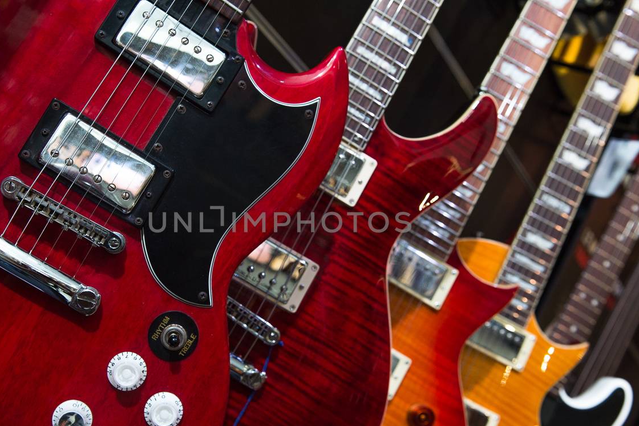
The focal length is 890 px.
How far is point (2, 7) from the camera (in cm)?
58.9
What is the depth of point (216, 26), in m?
0.63
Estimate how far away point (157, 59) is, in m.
0.62
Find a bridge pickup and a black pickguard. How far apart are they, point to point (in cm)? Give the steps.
Bridge pickup: at (95, 162), depth ≈ 60.1 cm
Black pickguard: at (217, 178), depth ≈ 62.2 cm
Gap across the image ≈ 8.1 cm
Depth gap = 62.2 − 60.1 = 2.1 cm
Distance = √(gap across the image² + depth gap²) = √(8.1² + 2.1²) = 8.4 cm
